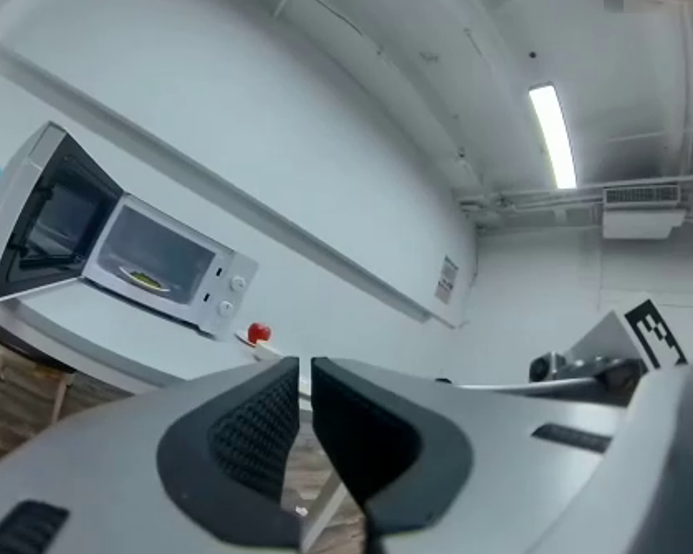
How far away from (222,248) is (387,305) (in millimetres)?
2261

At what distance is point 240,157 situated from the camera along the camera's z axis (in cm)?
148.0

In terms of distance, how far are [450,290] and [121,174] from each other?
12.141 ft

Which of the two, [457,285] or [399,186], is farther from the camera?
[457,285]

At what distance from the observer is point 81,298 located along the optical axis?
33.6 cm

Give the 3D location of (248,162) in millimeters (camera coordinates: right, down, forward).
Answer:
(-665, -793, 1521)

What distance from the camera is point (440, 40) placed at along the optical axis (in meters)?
1.601

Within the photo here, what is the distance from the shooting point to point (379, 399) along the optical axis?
7.9 centimetres

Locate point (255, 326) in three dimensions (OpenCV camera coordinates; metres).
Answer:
(-0.308, 0.179, 0.825)

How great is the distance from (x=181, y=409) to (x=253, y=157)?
181.7 cm

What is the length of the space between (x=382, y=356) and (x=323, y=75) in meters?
2.894

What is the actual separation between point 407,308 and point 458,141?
196.4 centimetres

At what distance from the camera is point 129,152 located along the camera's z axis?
43.44 inches

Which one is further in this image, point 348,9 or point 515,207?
point 515,207

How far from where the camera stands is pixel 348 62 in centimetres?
187.2

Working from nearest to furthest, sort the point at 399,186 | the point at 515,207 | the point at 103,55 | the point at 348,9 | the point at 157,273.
the point at 157,273, the point at 103,55, the point at 348,9, the point at 399,186, the point at 515,207

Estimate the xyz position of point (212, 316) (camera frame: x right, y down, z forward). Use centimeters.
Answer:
(-35.8, 11.8, 61.8)

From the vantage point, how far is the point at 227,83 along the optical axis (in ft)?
4.305

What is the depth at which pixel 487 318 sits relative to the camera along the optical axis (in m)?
3.411

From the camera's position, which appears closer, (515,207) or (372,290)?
(372,290)

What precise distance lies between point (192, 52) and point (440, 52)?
2109 mm

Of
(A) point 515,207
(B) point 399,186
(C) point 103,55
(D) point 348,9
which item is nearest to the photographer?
(C) point 103,55

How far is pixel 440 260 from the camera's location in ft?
10.253
